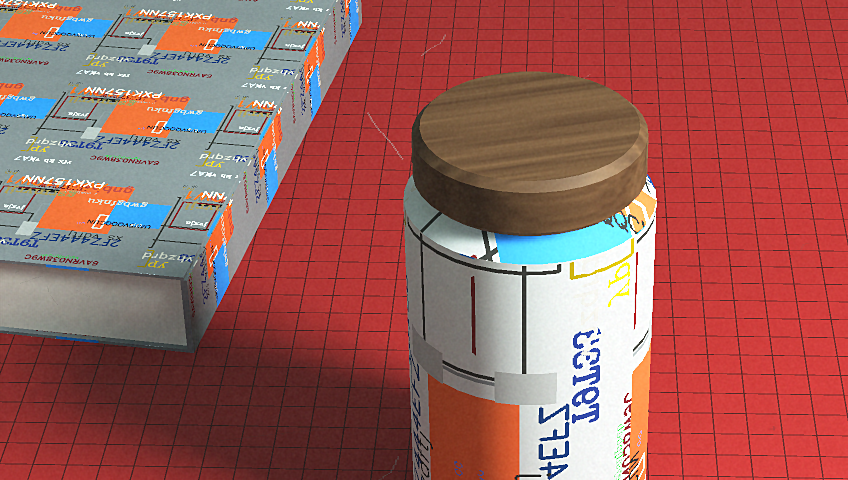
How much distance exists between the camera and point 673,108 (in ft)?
2.496

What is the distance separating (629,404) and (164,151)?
0.214m

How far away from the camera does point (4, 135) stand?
0.702m

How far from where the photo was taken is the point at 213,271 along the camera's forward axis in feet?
2.151

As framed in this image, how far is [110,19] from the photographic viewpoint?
2.528ft

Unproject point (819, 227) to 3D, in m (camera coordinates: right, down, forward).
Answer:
(0.127, -0.004, 0.693)

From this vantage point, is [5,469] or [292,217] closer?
[5,469]

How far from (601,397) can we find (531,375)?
0.068ft

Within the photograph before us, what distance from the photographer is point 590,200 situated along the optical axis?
0.500 meters

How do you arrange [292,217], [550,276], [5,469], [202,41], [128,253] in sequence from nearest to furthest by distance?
[550,276] → [5,469] → [128,253] → [292,217] → [202,41]

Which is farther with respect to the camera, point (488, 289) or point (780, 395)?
point (780, 395)

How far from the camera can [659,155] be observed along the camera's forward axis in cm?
73.4

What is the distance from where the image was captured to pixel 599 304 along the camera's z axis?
514mm

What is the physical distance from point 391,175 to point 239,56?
0.227ft

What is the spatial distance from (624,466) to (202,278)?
0.159 metres

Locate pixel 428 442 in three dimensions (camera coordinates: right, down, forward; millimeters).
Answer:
(1, 51, 549)

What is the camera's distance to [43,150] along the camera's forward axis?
693 millimetres
